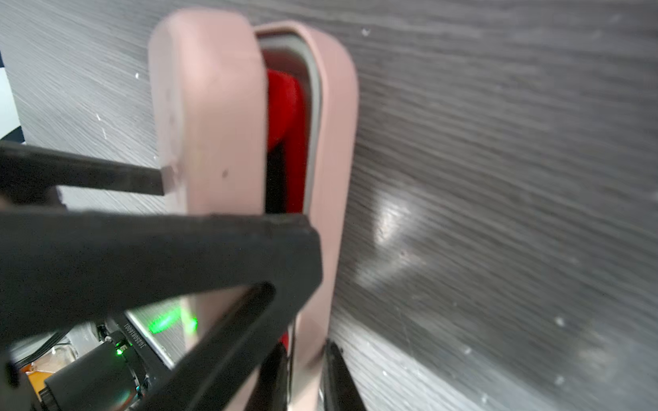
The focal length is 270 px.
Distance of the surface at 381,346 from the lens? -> I'd estimate 4.1 inches.
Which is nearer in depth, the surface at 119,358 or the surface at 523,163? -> I'd say the surface at 523,163.
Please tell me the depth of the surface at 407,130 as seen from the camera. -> Roughly 3.0 inches from the viewpoint.
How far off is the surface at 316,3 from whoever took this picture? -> Its depth is about 3.0 inches.
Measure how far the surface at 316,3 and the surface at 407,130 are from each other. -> Around 1.7 inches, point to point.
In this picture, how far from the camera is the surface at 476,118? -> The depth is 2.6 inches.
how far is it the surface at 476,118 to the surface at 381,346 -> I'd say 3.2 inches.
